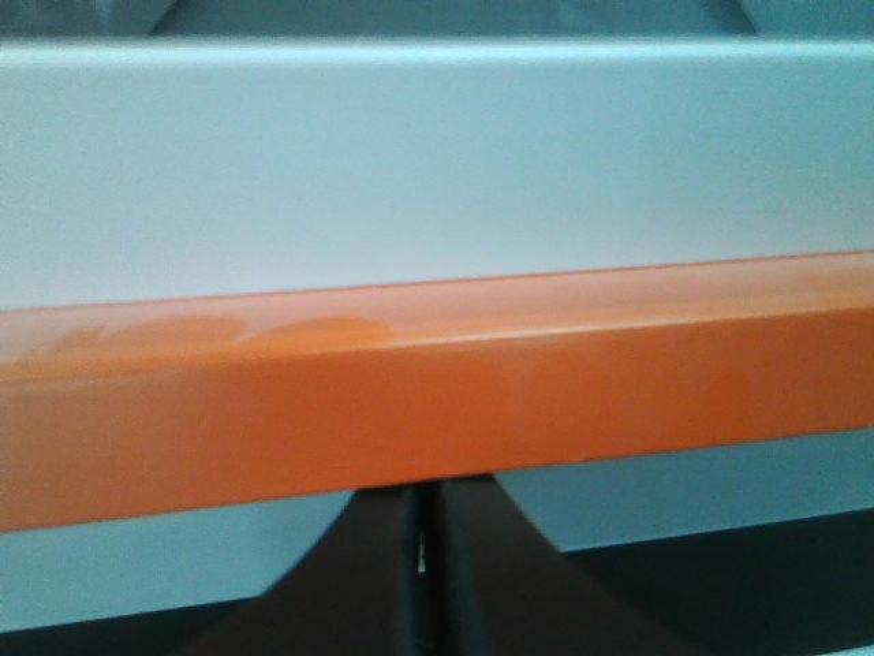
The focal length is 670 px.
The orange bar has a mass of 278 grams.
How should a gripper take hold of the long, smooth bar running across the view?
Squarely across its narrow side, with a firm, even grip.

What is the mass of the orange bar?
278 grams

How does the arm need to move the fingertips, in the gripper frame, to reach the orange bar near (437, 409)?
right by 0.1 cm, then up by 2.7 cm, then back by 2.4 cm

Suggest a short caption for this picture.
Close-up of a glossy bar in front of a gripper

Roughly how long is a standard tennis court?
A standard tennis court is about 23.77 metres (78 feet) long.

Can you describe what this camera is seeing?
A glossy orange bar runs across the middle of the view at a slight tilt, with smooth pale blue-grey surfaces above and below it. Dark gripper parts come up from the bottom edge, and the area at the lower right is very dark.

